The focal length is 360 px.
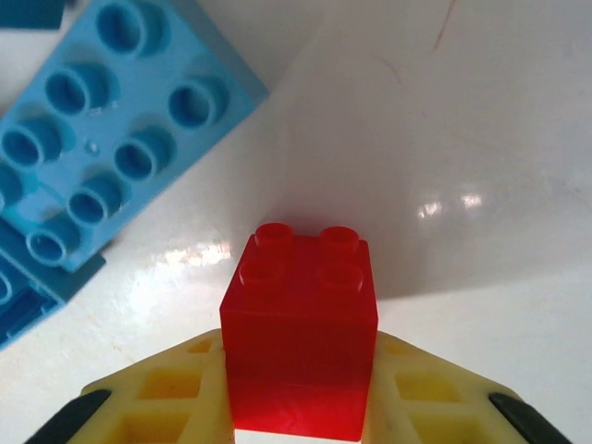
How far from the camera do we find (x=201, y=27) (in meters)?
0.067

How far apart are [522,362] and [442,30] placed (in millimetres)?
101

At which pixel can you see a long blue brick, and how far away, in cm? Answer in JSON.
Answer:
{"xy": [112, 149], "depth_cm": 7.2}

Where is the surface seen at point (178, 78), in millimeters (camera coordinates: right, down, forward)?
(-20, -25, 64)

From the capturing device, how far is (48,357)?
0.133m

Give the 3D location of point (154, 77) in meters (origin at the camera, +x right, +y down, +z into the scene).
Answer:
(-0.025, -0.026, 0.064)

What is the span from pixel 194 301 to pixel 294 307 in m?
0.055

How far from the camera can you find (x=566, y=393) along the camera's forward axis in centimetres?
11.7

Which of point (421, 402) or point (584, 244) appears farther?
point (584, 244)

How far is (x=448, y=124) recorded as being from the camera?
8.3 cm

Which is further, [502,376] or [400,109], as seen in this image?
[502,376]

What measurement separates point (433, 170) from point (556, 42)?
0.034 m

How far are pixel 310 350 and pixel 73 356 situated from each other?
0.106 metres

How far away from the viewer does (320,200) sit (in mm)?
94

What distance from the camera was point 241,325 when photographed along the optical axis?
7.0 cm

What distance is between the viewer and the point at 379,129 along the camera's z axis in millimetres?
85

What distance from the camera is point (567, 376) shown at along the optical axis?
0.374ft

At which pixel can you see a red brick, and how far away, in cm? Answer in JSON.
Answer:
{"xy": [298, 315], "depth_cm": 6.7}

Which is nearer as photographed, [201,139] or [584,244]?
[201,139]
